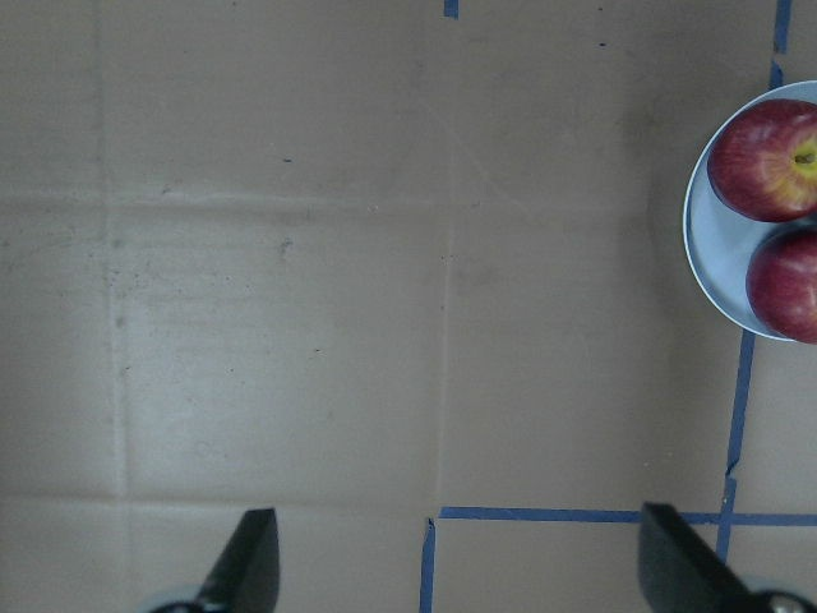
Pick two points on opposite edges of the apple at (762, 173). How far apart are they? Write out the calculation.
Actual size ≈ 7.4 cm
Endpoints: (762, 102), (762, 220)
Size in pixels = 220 - 102 = 118 px
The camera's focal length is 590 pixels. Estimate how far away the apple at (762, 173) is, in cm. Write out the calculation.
Depth = focal length * actual size / size in pixels = 590 * 7.4 / 118 = 37.0 cm
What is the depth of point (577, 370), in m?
0.450
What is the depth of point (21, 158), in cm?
42.3
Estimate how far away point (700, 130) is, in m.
0.422
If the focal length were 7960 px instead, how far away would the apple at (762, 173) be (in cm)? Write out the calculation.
Depth = focal length * actual size / size in pixels = 7960 * 7.4 / 118 = 499.2 cm
